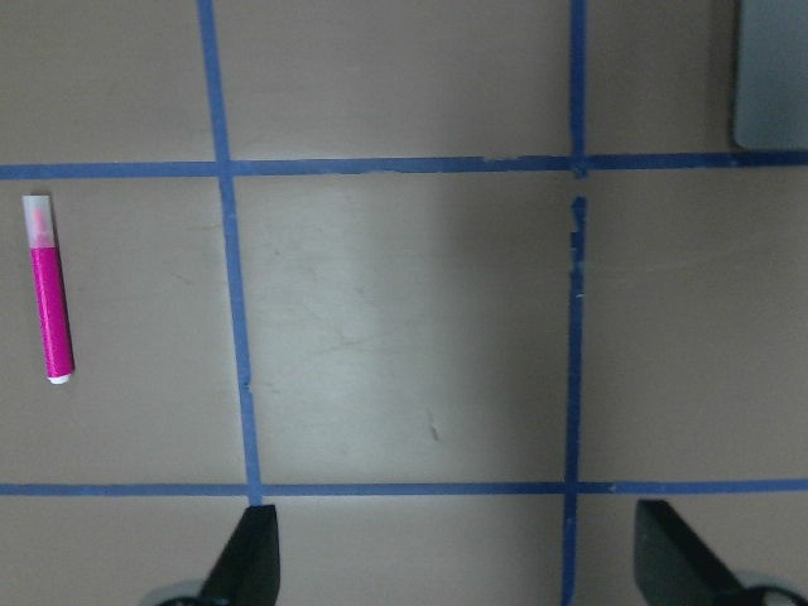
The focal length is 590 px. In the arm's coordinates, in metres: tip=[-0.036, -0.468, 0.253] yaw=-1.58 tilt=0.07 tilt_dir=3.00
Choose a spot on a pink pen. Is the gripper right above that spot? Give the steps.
Pink pen: at (46, 265)
Spot straight below the gripper: (430, 319)
Offset right in the image ≈ -0.268 m
Offset up in the image ≈ 0.046 m
Image right, in the arm's axes = (cos(yaw), sin(yaw)) = (cos(-1.58), sin(-1.58)) = (-0.009, -1.000)
Image up, in the arm's axes = (-sin(yaw), cos(yaw)) = (1.000, -0.009)
Move = offset right × image right + offset up × image up = -0.268 × (-0.009, -1.000) + 0.046 × (1.000, -0.009) = (0.048, 0.268) m
Goal = tip + move = (-0.036, -0.468) + (0.048, 0.268) = (0.012, -0.200) m
Length of the move = √(0.048² + 0.268²) = 0.272 m
Lined up (within 0.02 m)? 0.272 ≥ 0.02, so no
